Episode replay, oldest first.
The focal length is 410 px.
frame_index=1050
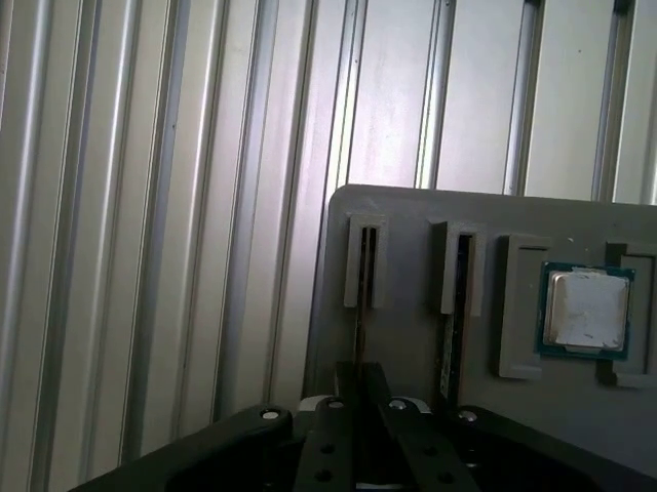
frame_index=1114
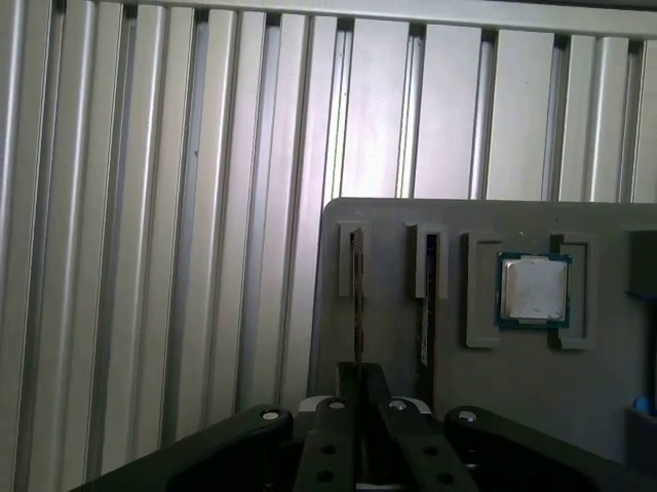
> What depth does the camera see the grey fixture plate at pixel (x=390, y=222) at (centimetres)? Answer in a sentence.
Its depth is about 21.2 cm.
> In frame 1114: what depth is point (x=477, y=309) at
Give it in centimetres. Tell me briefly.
Roughly 20.2 cm.
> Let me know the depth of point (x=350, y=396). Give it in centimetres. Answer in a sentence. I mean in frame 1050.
It's roughly 12.6 cm from the lens.
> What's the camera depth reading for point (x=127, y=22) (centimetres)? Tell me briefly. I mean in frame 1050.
Close to 18.1 cm.
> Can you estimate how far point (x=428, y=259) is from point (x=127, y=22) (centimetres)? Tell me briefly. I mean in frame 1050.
Close to 17.1 cm.
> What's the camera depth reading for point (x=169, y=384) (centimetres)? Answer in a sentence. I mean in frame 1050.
The camera is 18.0 cm from point (x=169, y=384).
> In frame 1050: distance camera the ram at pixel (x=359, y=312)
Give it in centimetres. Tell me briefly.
Roughly 16.9 cm from the viewpoint.
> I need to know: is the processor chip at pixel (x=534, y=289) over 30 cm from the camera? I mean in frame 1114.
no
